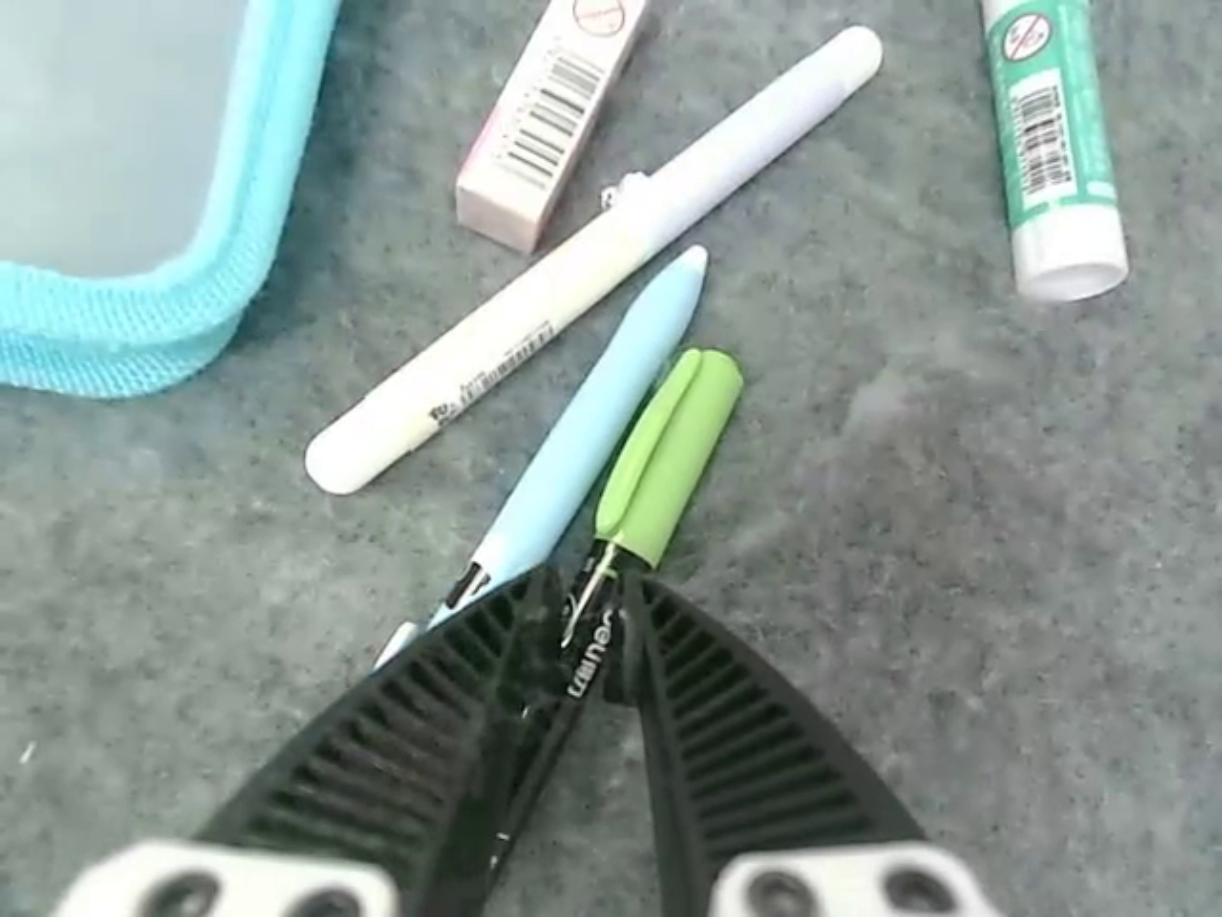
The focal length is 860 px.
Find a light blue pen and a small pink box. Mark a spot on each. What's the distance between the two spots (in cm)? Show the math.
Light blue pen: pixel (585, 432), depth: about 15.2 cm
Small pink box: pixel (552, 119), depth: about 16.2 cm
Difference in the image plane: about 5.9 cm
Depth difference = 16.2 - 15.2 = 1.0 cm
Distance = sqrt(difference in the image plane^2 + depth difference^2) = sqrt(5.9^2 + 1.0^2) = 6.0 cm
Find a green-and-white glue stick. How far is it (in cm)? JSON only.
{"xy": [1047, 142], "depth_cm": 17.5}
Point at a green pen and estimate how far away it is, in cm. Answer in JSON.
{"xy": [661, 461], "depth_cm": 15.0}
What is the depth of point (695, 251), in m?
0.167
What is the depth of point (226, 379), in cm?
14.9
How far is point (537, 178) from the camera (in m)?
0.159
